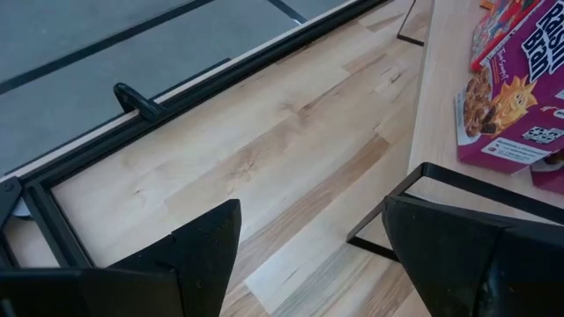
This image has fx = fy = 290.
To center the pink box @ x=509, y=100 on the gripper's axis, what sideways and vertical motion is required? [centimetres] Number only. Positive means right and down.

13.7, -2.9

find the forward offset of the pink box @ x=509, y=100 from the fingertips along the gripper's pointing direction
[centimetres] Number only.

9.1

